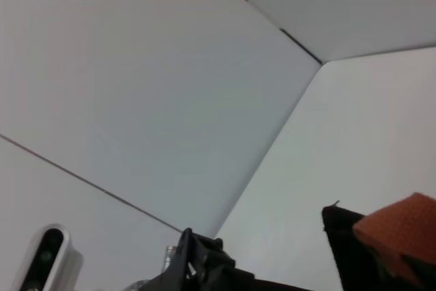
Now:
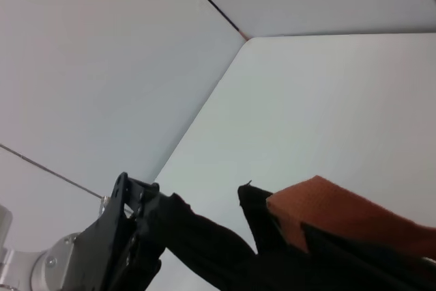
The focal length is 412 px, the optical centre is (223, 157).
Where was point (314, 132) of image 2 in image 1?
[398, 155]
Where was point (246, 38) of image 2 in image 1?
[321, 63]
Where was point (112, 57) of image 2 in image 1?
[186, 93]
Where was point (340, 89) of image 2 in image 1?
[425, 106]
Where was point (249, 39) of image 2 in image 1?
[324, 63]
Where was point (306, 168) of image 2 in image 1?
[389, 195]
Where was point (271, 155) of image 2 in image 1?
[350, 182]
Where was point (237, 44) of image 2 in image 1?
[311, 71]
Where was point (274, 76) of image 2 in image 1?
[351, 99]
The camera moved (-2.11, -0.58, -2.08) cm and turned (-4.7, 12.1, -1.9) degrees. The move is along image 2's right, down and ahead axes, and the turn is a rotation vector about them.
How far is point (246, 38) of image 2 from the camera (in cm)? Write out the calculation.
Same point in image 1: (321, 63)
Lens distortion: small
Without the rotation = (321, 63) rotated by (4.7, -12.1, 1.9) degrees = (237, 32)
Disparity in x = 237 − 246 = -9 px, too small to triangulate
Depth ≈ 80.7 cm
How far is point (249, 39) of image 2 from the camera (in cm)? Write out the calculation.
Same point in image 1: (324, 63)
Lens distortion: small
Without the rotation = (324, 63) rotated by (4.7, -12.1, 1.9) degrees = (240, 32)
Disparity in x = 240 − 249 = -9 px, too small to triangulate
Depth ≈ 80.0 cm
